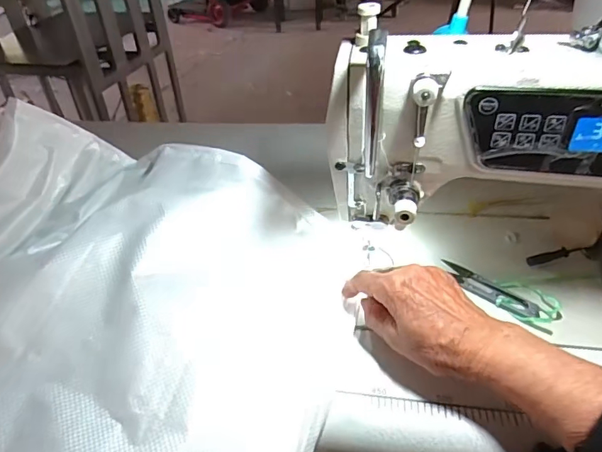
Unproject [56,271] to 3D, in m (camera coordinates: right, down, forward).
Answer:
(-0.186, 0.034, 0.352)

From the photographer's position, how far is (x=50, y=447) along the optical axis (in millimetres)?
280

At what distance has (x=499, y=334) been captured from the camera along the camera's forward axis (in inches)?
13.25

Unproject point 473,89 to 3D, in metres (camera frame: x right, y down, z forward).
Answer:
(0.117, -0.093, 0.322)

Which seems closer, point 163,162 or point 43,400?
point 43,400

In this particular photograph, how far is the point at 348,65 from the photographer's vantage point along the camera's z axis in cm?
33.8

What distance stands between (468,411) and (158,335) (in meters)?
0.240

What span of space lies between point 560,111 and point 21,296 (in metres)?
0.401

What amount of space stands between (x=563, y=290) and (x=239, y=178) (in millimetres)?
317

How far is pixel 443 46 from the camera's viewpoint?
0.355 metres

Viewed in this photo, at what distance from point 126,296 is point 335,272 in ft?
0.638

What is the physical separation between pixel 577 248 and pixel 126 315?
0.425 m

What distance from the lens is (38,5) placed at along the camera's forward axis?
6.476 feet

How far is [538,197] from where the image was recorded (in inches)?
21.41

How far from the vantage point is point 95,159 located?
47.3 cm

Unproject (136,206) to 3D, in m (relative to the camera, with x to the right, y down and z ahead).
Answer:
(-0.139, -0.017, 0.391)

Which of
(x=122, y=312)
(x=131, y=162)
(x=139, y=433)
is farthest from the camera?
(x=131, y=162)

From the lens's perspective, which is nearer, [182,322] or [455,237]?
[182,322]

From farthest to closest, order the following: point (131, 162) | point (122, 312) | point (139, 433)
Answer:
point (131, 162) > point (122, 312) > point (139, 433)

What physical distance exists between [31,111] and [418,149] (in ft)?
1.139

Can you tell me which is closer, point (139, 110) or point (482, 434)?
point (482, 434)

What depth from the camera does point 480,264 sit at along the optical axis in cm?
48.1

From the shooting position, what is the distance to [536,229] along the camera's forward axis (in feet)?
1.655
